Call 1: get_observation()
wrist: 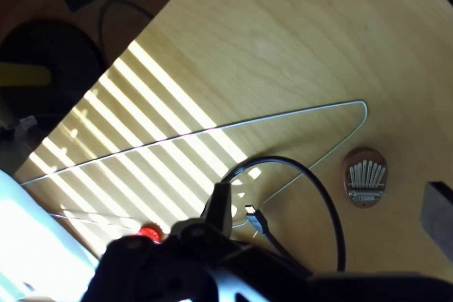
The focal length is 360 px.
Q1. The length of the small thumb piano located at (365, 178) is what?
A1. 7 centimetres

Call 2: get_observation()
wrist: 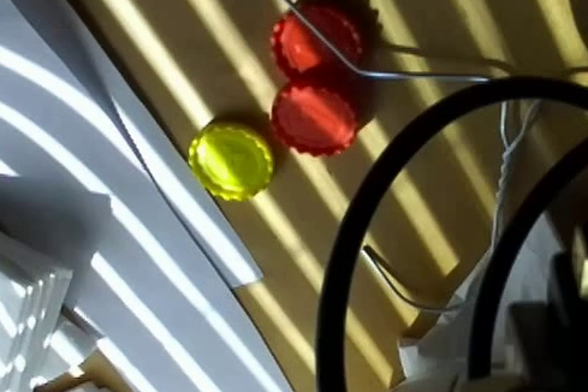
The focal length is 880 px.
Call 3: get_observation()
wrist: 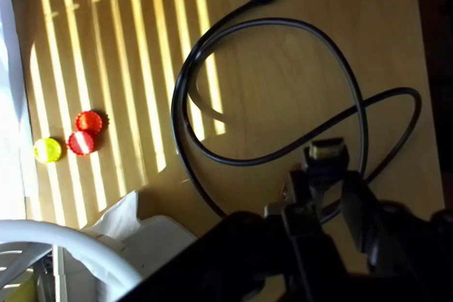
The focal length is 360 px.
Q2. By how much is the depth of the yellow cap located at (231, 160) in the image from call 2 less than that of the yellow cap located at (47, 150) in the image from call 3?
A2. 11 centimetres

